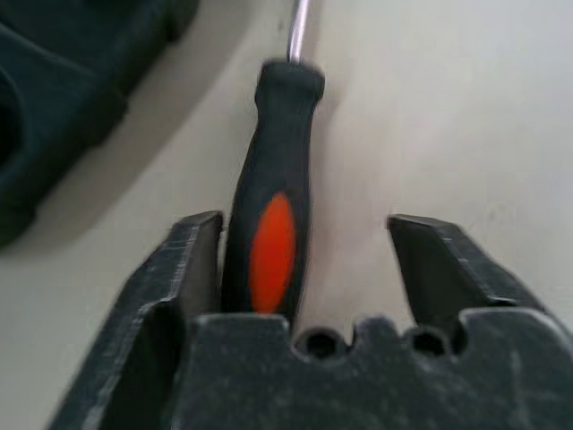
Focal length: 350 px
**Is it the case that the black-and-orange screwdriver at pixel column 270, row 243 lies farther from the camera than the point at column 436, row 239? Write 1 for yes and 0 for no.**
1

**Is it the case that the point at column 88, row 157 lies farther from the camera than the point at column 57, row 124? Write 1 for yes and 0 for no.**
1

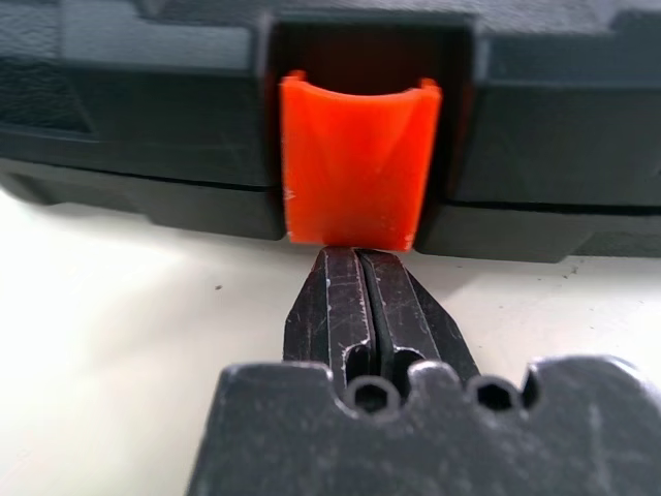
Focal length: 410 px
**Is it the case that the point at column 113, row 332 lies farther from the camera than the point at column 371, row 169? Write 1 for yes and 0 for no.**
1

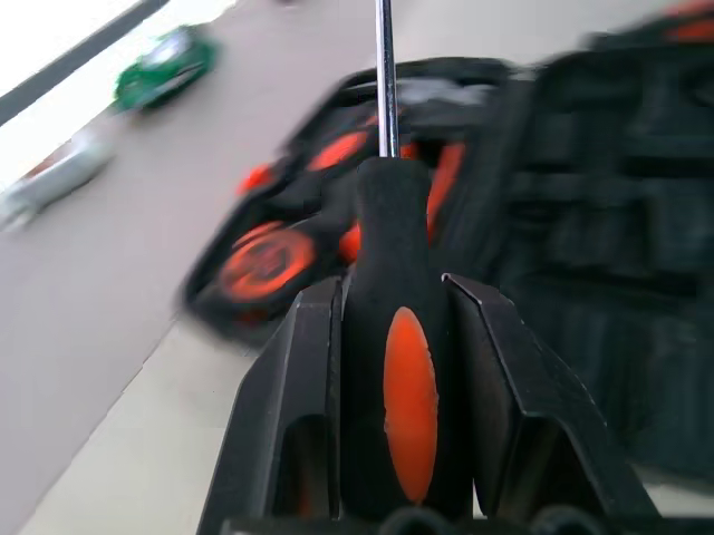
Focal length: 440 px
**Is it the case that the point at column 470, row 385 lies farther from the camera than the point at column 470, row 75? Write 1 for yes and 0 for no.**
0

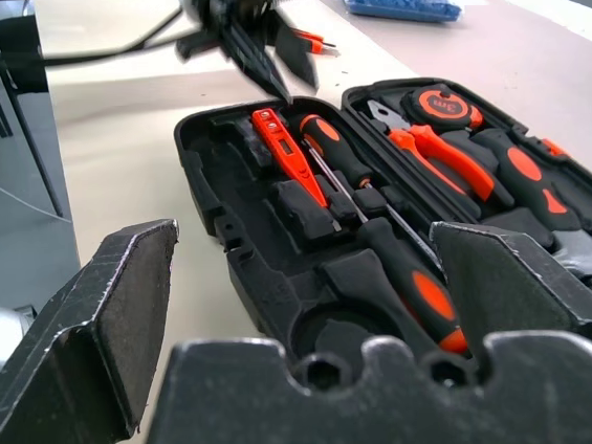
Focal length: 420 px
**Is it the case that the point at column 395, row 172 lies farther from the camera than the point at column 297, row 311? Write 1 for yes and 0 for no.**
1

